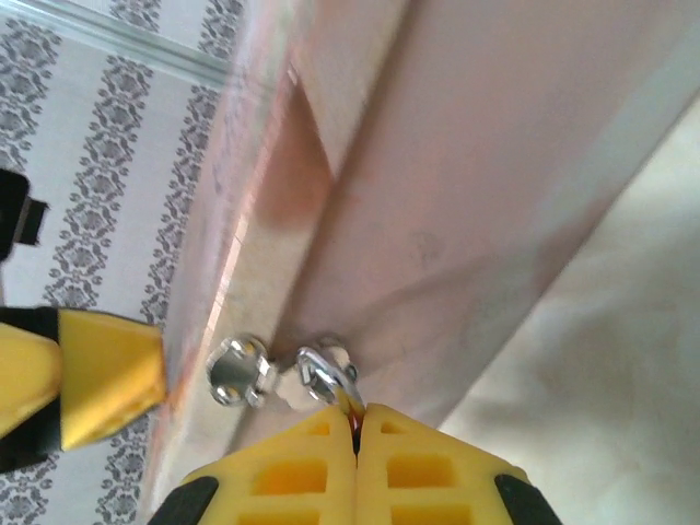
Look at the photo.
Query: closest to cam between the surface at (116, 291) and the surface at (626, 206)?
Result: The surface at (626, 206)
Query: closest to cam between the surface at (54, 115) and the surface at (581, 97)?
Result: The surface at (581, 97)
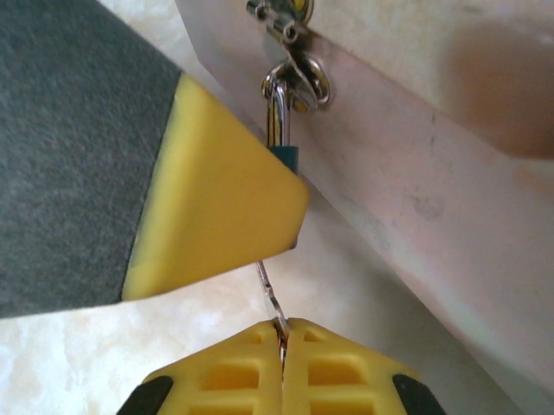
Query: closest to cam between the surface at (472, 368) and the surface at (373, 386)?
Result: The surface at (373, 386)
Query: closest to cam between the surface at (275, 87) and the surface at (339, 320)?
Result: The surface at (275, 87)
